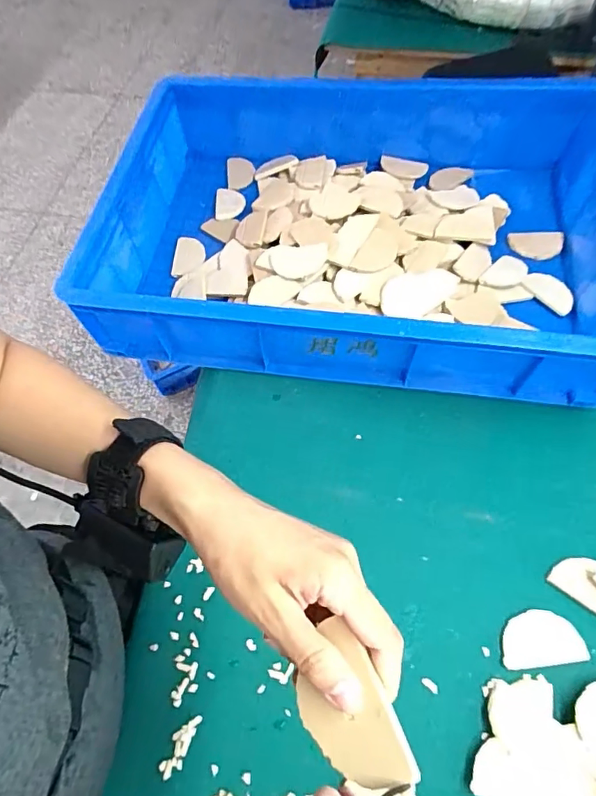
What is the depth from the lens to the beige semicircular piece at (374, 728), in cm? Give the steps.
Edge pixels: (319, 621), (398, 795)
Real size across the line of sight ≈ 8.9 cm
Size in pixels = √((398 - 319)² + (795 - 621)²) = 191 px
Focal length ≈ 480 px
Distance = focal length × real size / size in pixels = 480 × 8.9 / 191 = 22.4 cm
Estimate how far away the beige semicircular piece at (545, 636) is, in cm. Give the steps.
Edge pixels: (501, 645), (587, 646)
Real size across the line of sight ≈ 7.6 cm
Size in pixels = √((587 - 501)² + (646 - 645)²) = 86 px
Distance = focal length × real size / size in pixels = 480 × 7.6 / 86 = 42.4 cm
